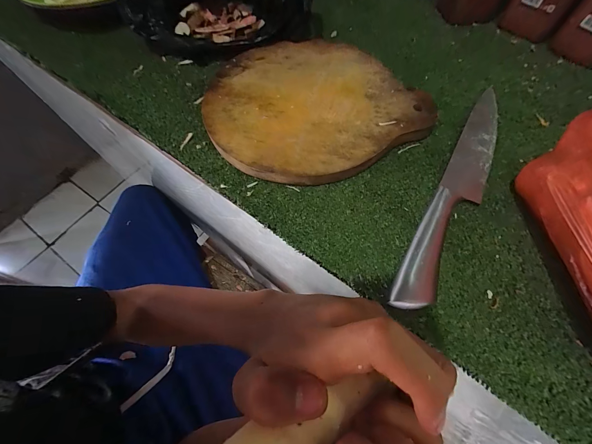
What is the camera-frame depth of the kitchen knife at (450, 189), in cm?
27.0
